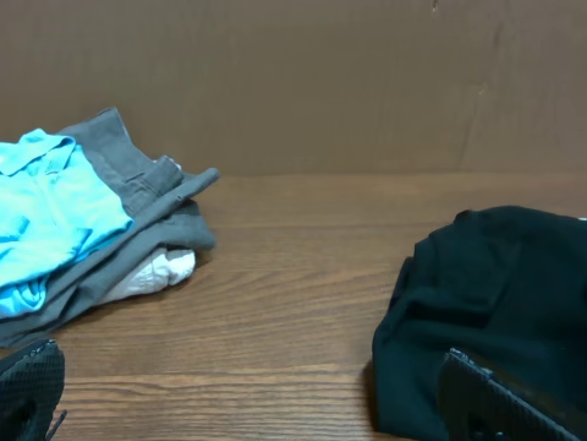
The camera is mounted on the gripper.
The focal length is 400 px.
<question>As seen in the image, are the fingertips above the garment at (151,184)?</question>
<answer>no</answer>
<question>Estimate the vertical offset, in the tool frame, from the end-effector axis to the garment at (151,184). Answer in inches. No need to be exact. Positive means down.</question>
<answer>3</answer>
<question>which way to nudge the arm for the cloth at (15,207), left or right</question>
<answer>left</answer>
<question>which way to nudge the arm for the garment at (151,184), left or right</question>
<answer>left</answer>
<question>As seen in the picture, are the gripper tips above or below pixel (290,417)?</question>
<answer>above</answer>
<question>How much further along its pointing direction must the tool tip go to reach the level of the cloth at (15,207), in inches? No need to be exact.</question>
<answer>9</answer>
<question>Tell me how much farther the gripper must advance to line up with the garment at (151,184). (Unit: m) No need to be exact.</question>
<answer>0.32</answer>
